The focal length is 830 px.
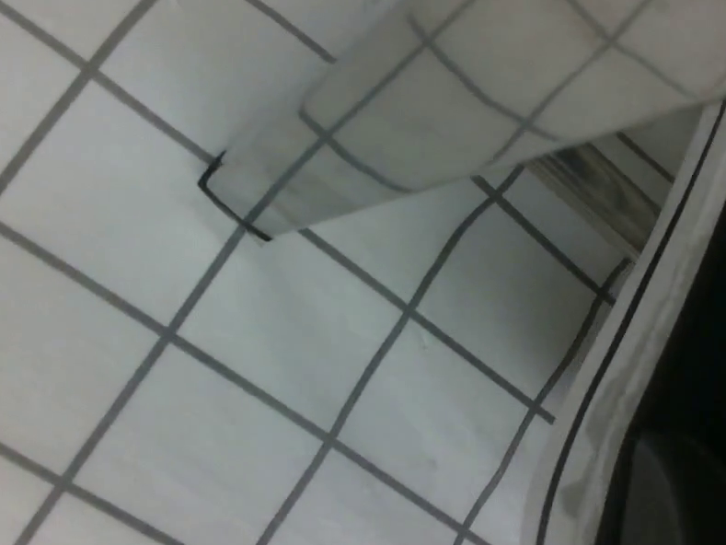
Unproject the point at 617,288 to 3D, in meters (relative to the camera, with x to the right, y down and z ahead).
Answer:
(0.074, 0.005, 0.240)

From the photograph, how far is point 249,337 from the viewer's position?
201 mm

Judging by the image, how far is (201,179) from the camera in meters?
0.19

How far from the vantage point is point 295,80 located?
20.4 centimetres

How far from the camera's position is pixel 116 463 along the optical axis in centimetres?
18.9

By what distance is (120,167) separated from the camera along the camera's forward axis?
189 mm

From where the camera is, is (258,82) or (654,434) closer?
(654,434)

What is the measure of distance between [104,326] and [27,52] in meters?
0.06

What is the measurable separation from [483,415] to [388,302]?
0.04 m

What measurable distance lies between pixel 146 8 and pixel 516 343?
4.97 inches

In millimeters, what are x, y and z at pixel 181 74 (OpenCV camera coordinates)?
(-42, -46, 194)

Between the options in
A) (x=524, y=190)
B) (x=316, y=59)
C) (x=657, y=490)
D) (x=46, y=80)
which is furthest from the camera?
(x=524, y=190)

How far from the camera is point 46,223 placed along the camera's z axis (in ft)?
0.60

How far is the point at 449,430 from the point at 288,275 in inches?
2.39

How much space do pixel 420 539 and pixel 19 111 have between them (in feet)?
0.47

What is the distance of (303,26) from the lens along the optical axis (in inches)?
8.07

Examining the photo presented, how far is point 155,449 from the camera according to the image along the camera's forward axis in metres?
0.19

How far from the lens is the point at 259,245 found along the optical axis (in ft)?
0.66

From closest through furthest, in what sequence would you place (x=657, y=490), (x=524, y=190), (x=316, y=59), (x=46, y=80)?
1. (x=657, y=490)
2. (x=46, y=80)
3. (x=316, y=59)
4. (x=524, y=190)

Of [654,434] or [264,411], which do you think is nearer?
[654,434]

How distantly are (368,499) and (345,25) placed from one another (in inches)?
4.72

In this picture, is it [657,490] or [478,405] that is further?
[478,405]

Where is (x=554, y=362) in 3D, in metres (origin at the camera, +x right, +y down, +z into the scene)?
(0.054, 0.025, 0.233)
